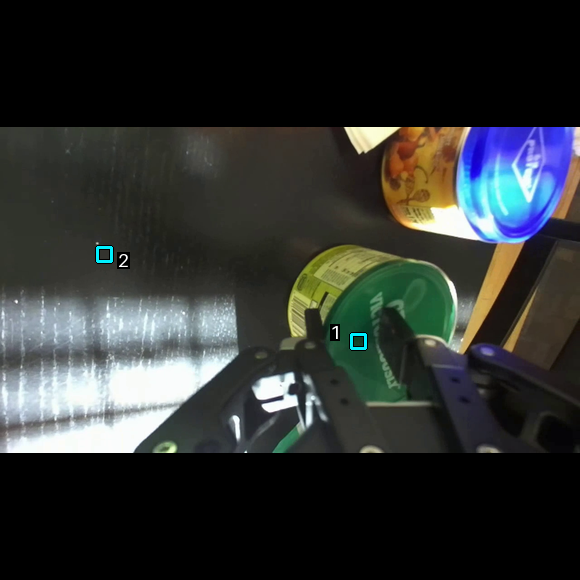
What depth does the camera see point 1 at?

Approximately 16.4 cm

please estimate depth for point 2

Approximately 16.5 cm

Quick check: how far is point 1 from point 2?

Approximately 13.3 cm

